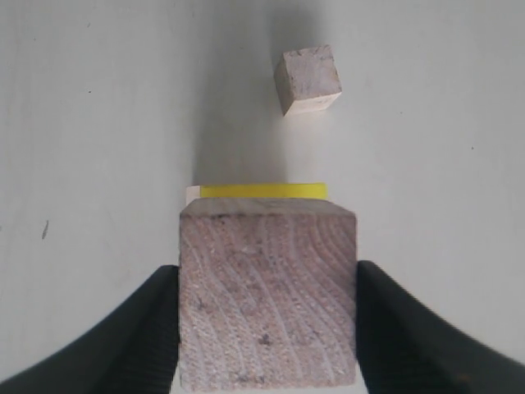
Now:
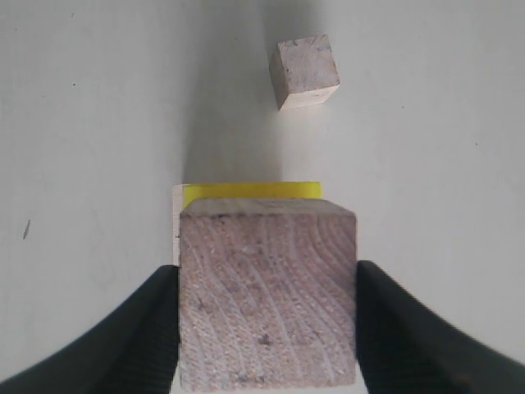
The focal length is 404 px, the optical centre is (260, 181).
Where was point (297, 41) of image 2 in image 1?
[301, 51]
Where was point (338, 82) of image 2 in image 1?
[340, 90]
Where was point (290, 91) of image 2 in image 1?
[295, 98]
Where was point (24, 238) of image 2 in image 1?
[43, 238]
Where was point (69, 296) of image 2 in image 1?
[85, 293]
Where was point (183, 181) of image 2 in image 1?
[193, 183]
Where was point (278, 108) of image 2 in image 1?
[283, 114]
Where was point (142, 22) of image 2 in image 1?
[154, 33]
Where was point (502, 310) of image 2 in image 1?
[499, 307]
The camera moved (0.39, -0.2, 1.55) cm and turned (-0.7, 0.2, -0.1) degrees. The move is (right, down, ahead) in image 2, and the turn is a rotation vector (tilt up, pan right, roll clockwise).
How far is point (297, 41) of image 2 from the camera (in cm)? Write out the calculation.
Match in image 1: (301, 51)
Lens distortion: small
Corrected for the turn = (301, 51) rotated by (0.7, -0.2, 0.1) degrees = (300, 46)
Shift in y = 46 - 41 = 5 px, too small to triangulate
Depth: about 29.3 cm
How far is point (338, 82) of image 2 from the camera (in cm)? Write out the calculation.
Match in image 1: (340, 90)
Lens distortion: small
Corrected for the turn = (340, 90) rotated by (0.7, -0.2, 0.1) degrees = (339, 85)
Shift in y = 85 - 82 = 3 px, too small to triangulate
Depth: about 29.2 cm
